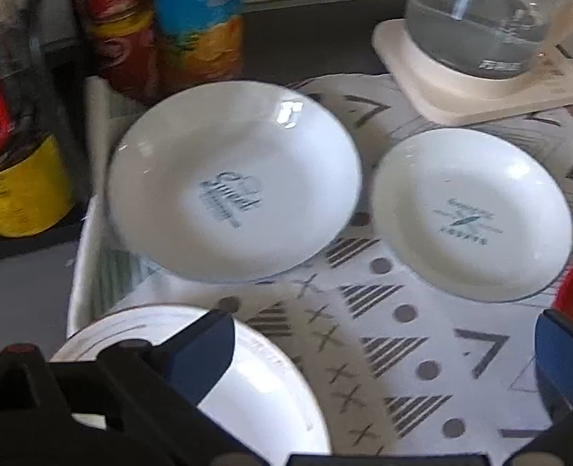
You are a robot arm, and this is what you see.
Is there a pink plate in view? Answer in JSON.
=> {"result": false}
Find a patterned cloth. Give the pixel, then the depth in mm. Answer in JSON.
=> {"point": [392, 341], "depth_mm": 351}
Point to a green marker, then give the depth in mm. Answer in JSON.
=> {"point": null, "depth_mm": null}
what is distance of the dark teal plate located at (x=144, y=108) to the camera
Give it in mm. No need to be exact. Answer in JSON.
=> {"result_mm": null}
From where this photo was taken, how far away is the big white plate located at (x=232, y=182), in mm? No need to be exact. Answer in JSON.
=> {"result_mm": 422}
